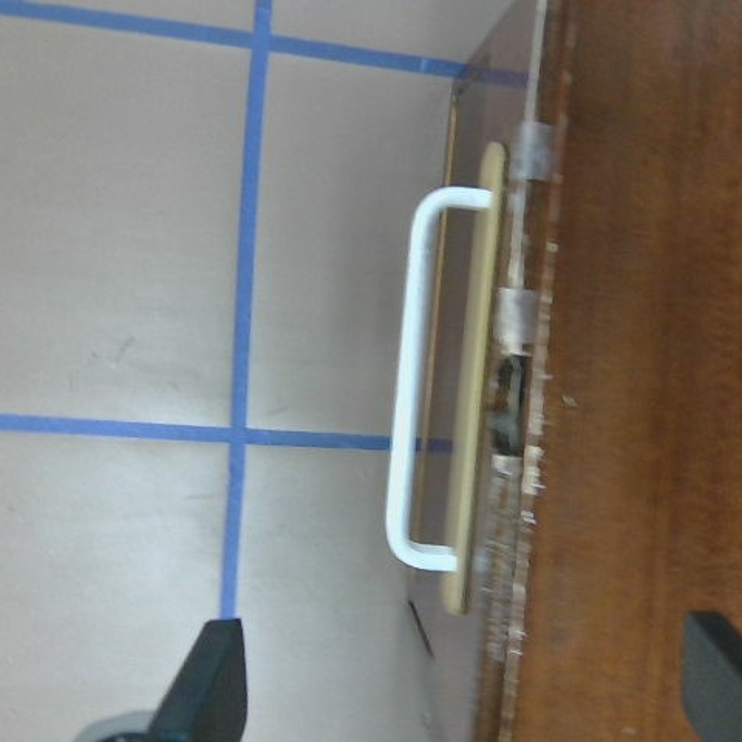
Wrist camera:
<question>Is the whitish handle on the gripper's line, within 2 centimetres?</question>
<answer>nope</answer>
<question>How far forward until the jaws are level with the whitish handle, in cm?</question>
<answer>Roughly 14.9 centimetres ahead of the tips.</answer>
